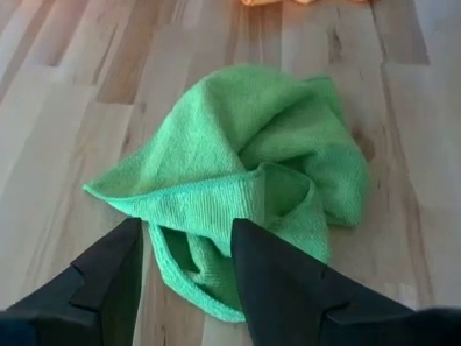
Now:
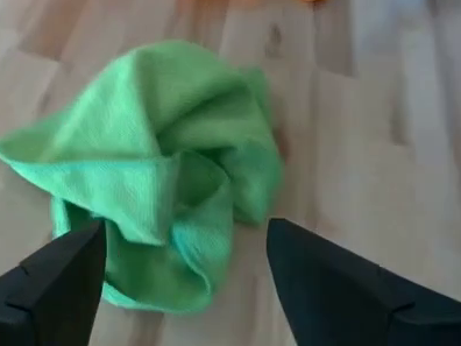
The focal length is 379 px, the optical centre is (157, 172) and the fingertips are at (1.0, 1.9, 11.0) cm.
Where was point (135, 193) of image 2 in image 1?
[225, 210]
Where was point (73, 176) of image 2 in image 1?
[165, 203]
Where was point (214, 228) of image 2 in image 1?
[309, 234]
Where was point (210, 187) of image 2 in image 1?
[297, 194]
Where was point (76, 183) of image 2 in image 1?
[168, 209]
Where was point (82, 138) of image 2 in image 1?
[167, 167]
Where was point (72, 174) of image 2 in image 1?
[164, 201]
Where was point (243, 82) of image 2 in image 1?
[312, 90]
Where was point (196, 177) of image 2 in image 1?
[282, 187]
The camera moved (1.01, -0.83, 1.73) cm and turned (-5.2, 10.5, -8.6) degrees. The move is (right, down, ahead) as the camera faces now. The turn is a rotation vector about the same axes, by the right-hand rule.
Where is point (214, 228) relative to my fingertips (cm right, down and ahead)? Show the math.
Match in image 1: (309, 234)
Lens distortion: small
Without the rotation = (309, 234) rotated by (5.2, -10.5, 8.6) degrees = (224, 212)
Shift in y = 212 - 228 = -16 px
Pixels from centre = 212 - 172 = 40 px
Depth = (focal length × move down - pixels from centre × move ahead) / shift = (379 × (-0.83) - 40 × 1.73) / (-16) = (-314.57 - 69.2) / (-16) = -383.77 / (-16) = 24.0 cm
Right of the camera = (x - centre x) × depth / focal length = (214 - 157) × 24.0 / 379 = 3.6 cm
Down from the camera = (y - centre y) × depth / focal length = (228 - 172) × 24.0 / 379 = 3.5 cm
Offset = (right, down, depth) - fingertips = (3.6, 3.5, 24.0) - (1.0, 1.9, 11.0) = (2.6, 1.6, 13.0) cm
Would the fingertips close on that exact spot? no
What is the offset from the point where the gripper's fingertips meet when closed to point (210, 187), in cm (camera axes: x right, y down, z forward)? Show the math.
Match in image 1: (297, 194)
Lens distortion: small
Without the rotation = (297, 194) rotated by (5.2, -10.5, 8.6) degrees = (220, 174)
Shift in y = 174 - 187 = -13 px
Pixels from centre = 174 - 172 = 2 px
Depth = (focal length × move down - pixels from centre × move ahead) / shift = (379 × (-0.83) - 2 × 1.73) / (-13) = (-314.57 - 3.46) / (-13) = -318.03 / (-13) = 24.5 cm
Right of the camera = (x - centre x) × depth / focal length = (210 - 157) × 24.5 / 379 = 3.4 cm
Down from the camera = (y - centre y) × depth / focal length = (187 - 172) × 24.5 / 379 = 1.0 cm
Offset = (right, down, depth) - fingertips = (3.4, 1.0, 24.5) - (1.0, 1.9, 11.0) = (2.4, -0.9, 13.5) cm
Would the fingertips close on that exact spot? no
